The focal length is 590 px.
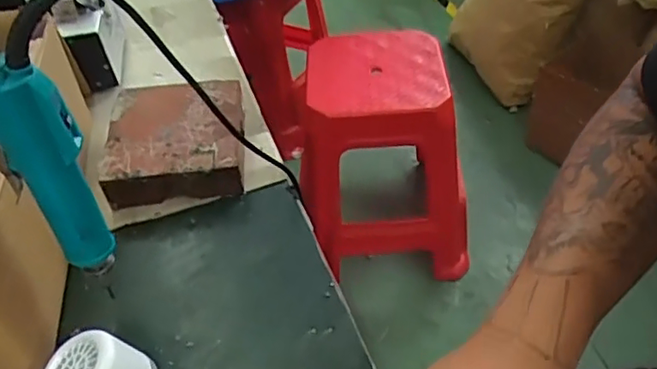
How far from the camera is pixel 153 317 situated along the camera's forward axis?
50.5cm

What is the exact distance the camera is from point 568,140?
1.70 meters

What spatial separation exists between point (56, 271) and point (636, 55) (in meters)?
1.78

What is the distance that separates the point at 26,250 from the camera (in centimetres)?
44.6

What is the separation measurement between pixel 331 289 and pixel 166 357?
13.9 centimetres

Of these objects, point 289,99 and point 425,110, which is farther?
point 289,99

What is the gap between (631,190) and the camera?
361mm

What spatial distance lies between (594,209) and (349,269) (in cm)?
99.9

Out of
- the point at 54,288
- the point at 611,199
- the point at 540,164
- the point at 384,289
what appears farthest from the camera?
the point at 540,164

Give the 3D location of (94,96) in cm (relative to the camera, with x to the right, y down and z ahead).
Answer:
(-27.9, -10.6, 73.1)

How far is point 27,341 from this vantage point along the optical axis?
43.7cm

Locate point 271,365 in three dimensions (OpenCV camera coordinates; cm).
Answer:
(-4.3, 14.0, 46.9)

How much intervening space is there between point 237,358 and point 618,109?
0.34 m

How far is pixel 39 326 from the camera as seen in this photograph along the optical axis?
1.520ft

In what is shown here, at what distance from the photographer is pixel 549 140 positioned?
1664 millimetres

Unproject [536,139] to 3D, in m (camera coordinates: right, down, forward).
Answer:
(0.597, -0.127, 1.647)

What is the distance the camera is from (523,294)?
1.107 feet

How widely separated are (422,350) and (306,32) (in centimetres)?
107.3

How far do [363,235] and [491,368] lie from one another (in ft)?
3.31

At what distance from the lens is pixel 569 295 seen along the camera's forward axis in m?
0.33

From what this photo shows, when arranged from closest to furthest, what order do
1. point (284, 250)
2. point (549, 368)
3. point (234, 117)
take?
point (549, 368) < point (284, 250) < point (234, 117)

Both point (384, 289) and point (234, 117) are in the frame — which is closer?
point (234, 117)
